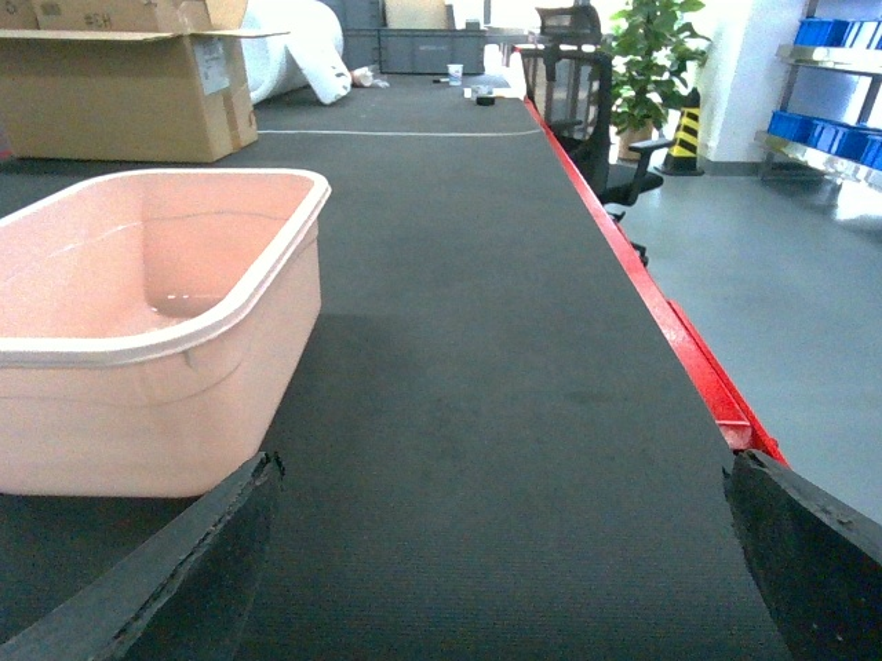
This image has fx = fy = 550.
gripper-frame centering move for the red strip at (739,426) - 23 centimetres right, then 22 centimetres down
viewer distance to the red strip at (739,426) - 46 centimetres
